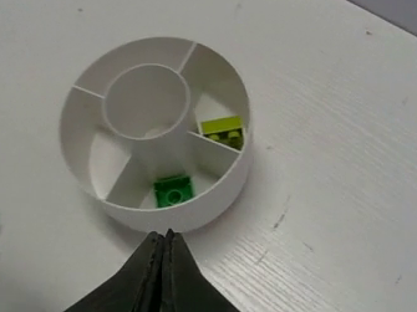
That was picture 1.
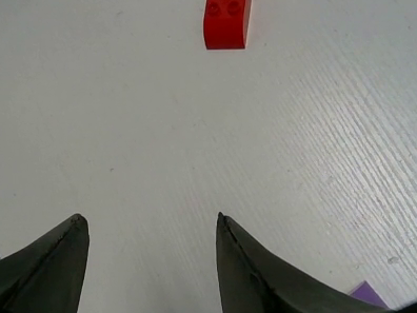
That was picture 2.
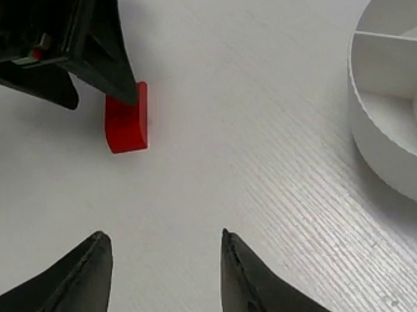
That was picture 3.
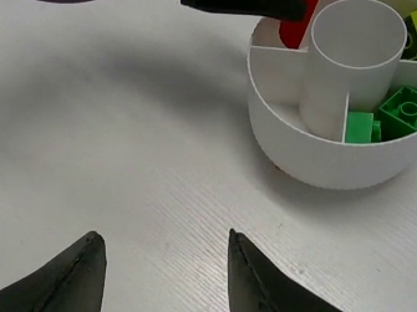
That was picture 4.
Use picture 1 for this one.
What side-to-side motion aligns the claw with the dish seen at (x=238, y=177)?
It's 0.045 meters right.
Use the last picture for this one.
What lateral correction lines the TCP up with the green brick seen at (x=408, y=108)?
Something like 0.168 meters right.
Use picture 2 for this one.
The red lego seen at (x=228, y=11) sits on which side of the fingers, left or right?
Going by the photo, right.
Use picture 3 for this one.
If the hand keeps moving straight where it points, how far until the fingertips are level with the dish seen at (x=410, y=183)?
About 0.109 meters, forward only.
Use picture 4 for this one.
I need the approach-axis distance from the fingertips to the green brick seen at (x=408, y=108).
Something like 0.190 meters.
